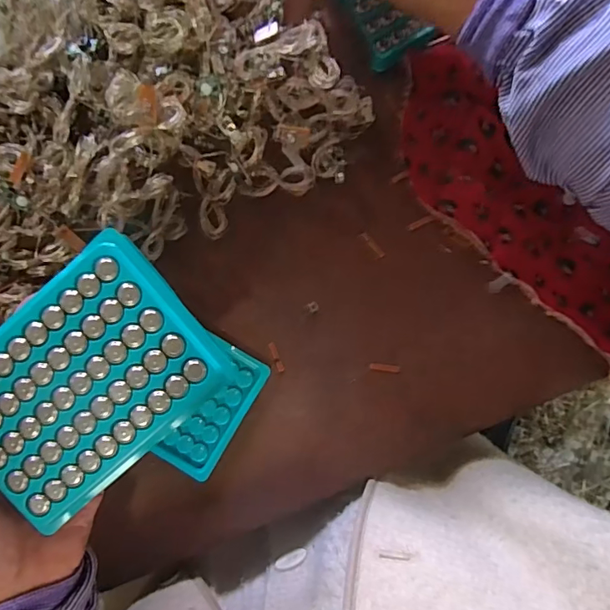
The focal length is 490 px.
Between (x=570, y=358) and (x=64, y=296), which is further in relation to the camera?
(x=570, y=358)

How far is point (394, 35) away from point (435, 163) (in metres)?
0.097

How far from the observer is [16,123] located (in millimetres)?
345

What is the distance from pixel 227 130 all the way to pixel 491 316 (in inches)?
9.16

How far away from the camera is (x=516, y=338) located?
39.1 cm

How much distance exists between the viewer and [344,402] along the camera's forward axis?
367mm

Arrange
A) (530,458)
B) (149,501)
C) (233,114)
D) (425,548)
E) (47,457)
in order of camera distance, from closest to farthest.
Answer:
(47,457)
(425,548)
(149,501)
(233,114)
(530,458)

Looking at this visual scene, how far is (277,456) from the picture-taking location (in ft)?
1.155

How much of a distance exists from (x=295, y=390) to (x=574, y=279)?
217 mm

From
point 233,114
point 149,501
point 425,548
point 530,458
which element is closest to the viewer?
point 425,548

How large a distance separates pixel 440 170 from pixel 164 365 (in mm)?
258

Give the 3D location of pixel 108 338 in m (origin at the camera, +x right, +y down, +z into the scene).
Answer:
(-0.095, 0.017, 0.222)

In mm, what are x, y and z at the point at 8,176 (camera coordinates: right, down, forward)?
(-194, -81, 307)

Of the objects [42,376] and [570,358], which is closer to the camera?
[42,376]

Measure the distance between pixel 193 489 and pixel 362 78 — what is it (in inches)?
12.82

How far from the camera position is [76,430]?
220mm

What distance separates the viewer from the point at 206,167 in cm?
34.2

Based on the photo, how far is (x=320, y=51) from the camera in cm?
36.7

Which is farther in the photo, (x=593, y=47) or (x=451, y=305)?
(x=451, y=305)

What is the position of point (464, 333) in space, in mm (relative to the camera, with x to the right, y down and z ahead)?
(113, 26, 384)

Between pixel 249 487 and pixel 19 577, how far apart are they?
164 mm

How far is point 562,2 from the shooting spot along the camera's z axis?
0.288 meters

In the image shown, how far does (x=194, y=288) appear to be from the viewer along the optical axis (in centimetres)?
34.9
